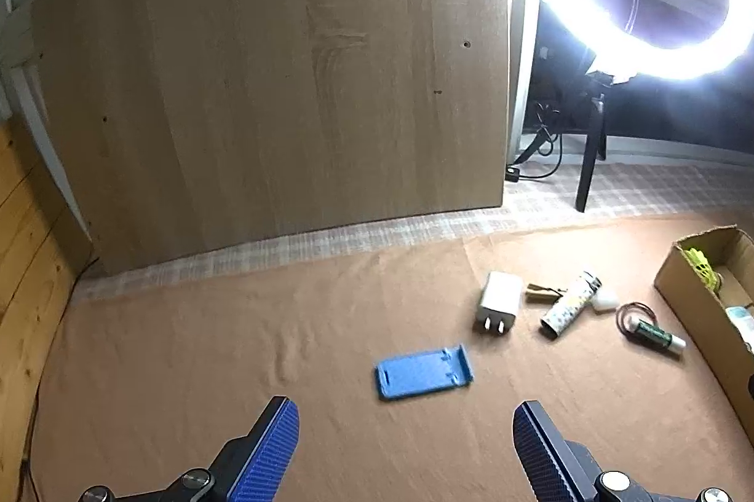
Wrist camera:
<question>How far away does the phone stand seen at (424,373) sit from the point where this was shot?
1) 19.7 cm
2) 32.0 cm
3) 12.2 cm</question>
<answer>2)</answer>
<question>What's the depth to the cloth seen at (404,498)?
1) 14.0 cm
2) 46.7 cm
3) 25.6 cm
4) 7.7 cm</question>
<answer>3)</answer>
<question>What is the longest measurement of the phone stand seen at (424,373)?
1) 8.2 cm
2) 5.0 cm</question>
<answer>1)</answer>
